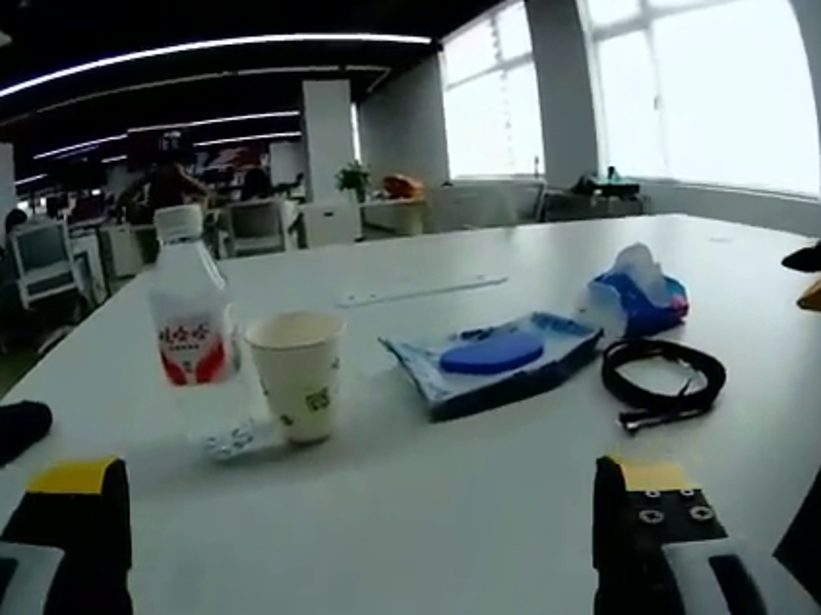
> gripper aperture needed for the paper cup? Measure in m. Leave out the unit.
0.055
